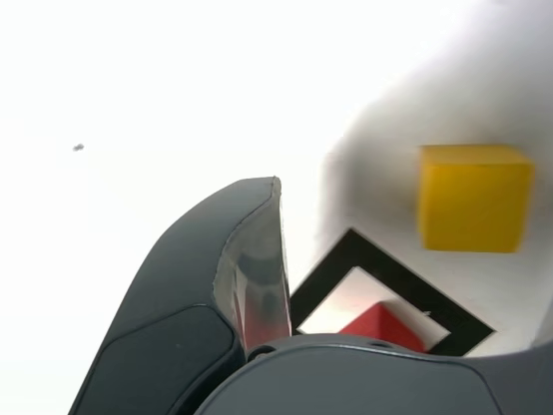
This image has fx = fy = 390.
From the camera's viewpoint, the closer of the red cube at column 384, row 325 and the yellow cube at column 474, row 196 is the yellow cube.
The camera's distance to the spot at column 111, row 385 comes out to 64 mm.
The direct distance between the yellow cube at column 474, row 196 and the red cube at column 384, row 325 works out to 96 mm.
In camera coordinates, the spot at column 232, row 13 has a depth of 197 mm.
